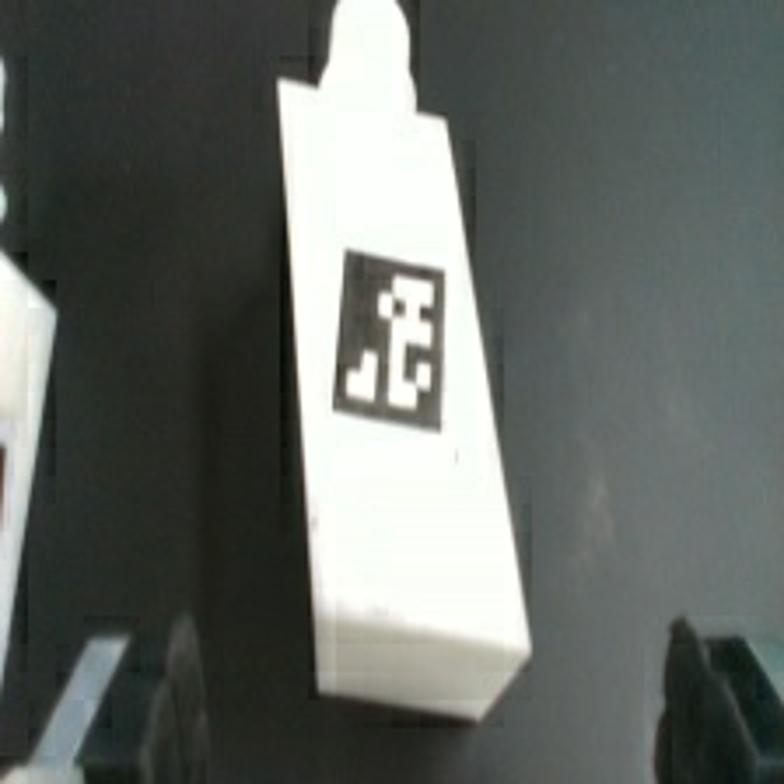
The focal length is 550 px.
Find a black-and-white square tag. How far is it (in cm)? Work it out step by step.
Location: (390, 344)
Edge pixels: (342, 337), (443, 344)
Size in the image = √((443 - 342)² + (344 - 337)²) = 101 px
Real size ≈ 1.9 cm
Depth = focal length · real size / size in the image = 550 · 1.9 / 101 = 10.3 cm
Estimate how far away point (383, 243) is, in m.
0.106
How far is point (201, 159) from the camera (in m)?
0.148
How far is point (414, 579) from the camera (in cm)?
8.9
